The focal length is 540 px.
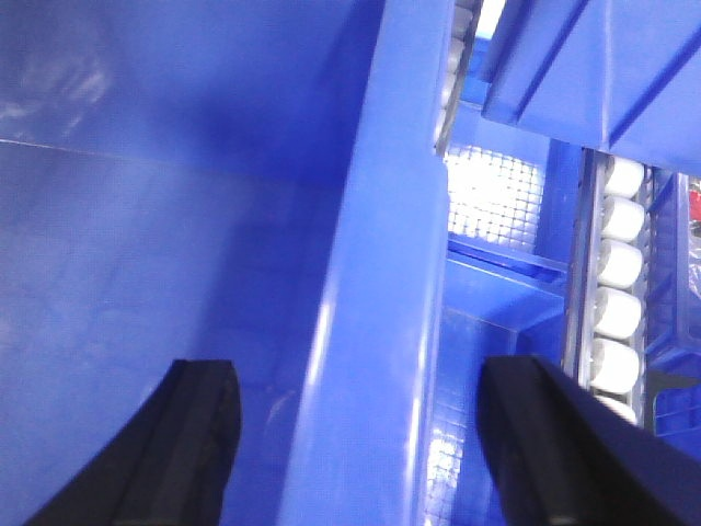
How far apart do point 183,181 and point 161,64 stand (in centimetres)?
7.8

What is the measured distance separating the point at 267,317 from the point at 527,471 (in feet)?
0.720

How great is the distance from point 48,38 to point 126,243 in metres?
0.109

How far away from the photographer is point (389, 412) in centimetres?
12.3

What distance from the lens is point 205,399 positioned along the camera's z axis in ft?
0.321

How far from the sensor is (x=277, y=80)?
0.868ft

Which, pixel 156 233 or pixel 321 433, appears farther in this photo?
pixel 156 233

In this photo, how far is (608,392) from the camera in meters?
0.323

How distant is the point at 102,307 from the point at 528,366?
0.248 meters

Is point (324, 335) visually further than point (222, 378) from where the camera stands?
Yes

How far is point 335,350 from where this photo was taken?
12.8 cm

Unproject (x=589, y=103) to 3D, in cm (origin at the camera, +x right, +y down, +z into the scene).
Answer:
(14.9, -8.8, 34.1)

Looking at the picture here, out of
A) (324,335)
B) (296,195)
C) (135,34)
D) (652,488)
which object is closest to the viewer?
(652,488)

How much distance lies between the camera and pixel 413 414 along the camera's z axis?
0.412ft

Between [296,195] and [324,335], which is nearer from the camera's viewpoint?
[324,335]

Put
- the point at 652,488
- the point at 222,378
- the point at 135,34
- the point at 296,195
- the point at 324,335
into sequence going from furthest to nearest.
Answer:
the point at 296,195
the point at 135,34
the point at 324,335
the point at 222,378
the point at 652,488

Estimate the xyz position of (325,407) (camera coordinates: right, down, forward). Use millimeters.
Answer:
(-5, 36, 121)

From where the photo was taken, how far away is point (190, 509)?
0.255 feet

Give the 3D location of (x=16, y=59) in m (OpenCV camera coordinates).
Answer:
(-0.170, -0.095, 0.281)

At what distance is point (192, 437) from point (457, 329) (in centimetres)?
82.8

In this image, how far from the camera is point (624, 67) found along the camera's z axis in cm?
31.4

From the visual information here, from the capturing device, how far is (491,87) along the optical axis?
0.367 m

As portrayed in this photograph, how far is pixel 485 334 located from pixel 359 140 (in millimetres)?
766
